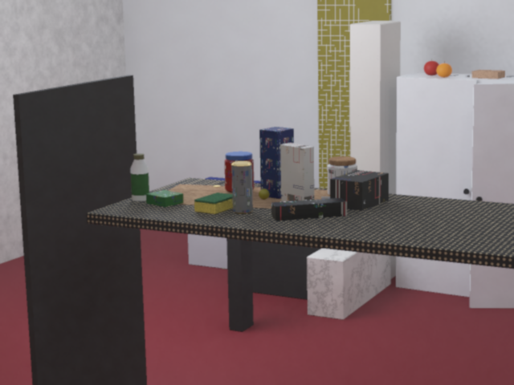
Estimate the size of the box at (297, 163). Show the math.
True size ≈ 15.2 cm
Opposite edges: (297, 143), (297, 199)
Size in the image = 199 − 143 = 56 px
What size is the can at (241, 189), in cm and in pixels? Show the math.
True size ≈ 13.8 cm
Opposite edges: (241, 161), (242, 213)
Size in the image = √((242 − 241)² + (213 − 161)²) = 52 px
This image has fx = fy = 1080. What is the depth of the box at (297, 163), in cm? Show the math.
Depth = focal length × true size / size in the image = 1080 × 15.2 / 56 = 293.1 cm
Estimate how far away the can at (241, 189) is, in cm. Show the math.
Depth = focal length × true size / size in the image = 1080 × 13.8 / 52 = 286.6 cm
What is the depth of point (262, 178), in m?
3.044
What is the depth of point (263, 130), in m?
3.010
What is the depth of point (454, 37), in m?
5.362
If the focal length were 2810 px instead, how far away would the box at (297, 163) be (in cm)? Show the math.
Depth = focal length × true size / size in the image = 2810 × 15.2 / 56 = 762.7 cm
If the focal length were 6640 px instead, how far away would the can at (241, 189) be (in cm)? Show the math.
Depth = focal length × true size / size in the image = 6640 × 13.8 / 52 = 1762.2 cm
